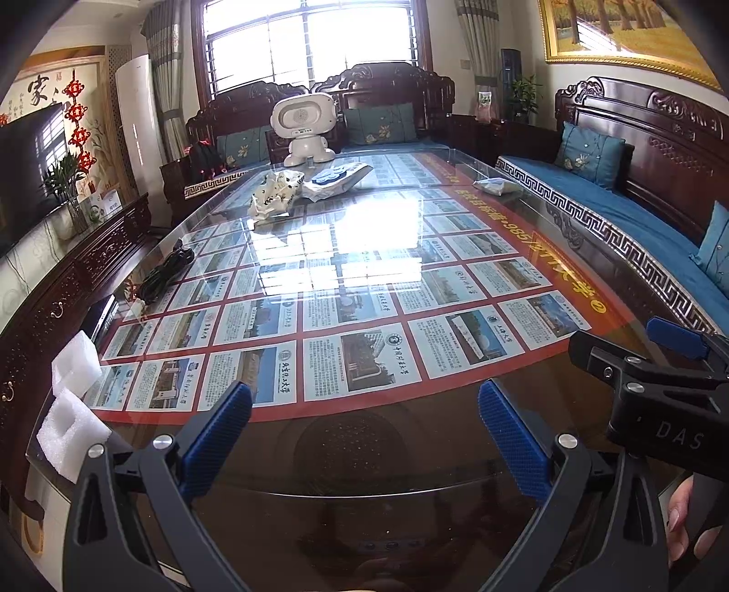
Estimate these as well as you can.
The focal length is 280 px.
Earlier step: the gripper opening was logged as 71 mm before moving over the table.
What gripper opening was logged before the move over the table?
71 mm
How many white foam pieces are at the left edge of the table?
There are two white foam pieces there.
How much distance separates the camera from the small pale packet at x=495, y=186, in inches? Format: JSON
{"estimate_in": 21.6}
The white-and-blue bag at x=337, y=178 is how far from the camera, in inches? Format: JSON
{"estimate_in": 23.3}
Which is at less depth: the crumpled white wrapper at x=276, y=194 or point x=130, y=306? Format: JSON
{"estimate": "point x=130, y=306"}
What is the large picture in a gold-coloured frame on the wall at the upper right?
It is a framed picture of trees in autumn colours.
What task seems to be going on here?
A gripper is being held open over a glass-topped table with a few items on it, perhaps to pick up or tidy them.
